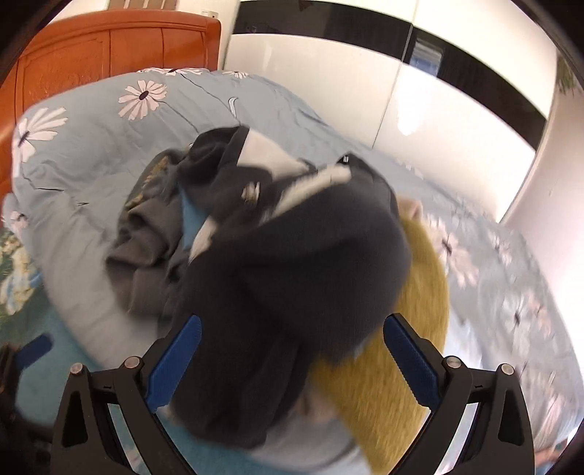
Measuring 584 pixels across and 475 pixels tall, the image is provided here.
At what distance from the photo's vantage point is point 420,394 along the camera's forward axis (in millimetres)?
64

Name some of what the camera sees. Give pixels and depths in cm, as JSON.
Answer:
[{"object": "mustard sweater", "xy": [383, 383], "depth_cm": 12.8}, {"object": "dark jacket", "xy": [292, 274], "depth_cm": 12.8}]

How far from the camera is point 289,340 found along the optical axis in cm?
14.0

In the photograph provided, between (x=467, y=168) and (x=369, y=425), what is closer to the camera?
(x=369, y=425)

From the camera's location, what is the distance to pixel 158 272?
0.207 meters

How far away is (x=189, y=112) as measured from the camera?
484 mm

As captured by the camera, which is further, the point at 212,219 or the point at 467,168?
the point at 467,168

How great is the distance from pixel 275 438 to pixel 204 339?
11.3 cm

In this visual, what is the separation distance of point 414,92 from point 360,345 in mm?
1227

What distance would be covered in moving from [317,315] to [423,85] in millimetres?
1246

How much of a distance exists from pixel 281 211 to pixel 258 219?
0.024 m

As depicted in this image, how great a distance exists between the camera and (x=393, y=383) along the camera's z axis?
0.420 ft

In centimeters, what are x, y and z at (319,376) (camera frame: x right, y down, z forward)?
(1.9, 8.8, 13.9)

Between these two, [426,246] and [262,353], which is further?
[426,246]

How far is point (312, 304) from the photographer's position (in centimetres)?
12.7

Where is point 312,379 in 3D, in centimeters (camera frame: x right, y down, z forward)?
(1.5, 9.1, 14.2)

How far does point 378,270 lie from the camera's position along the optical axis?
132 mm

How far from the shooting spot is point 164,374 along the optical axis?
0.212 ft
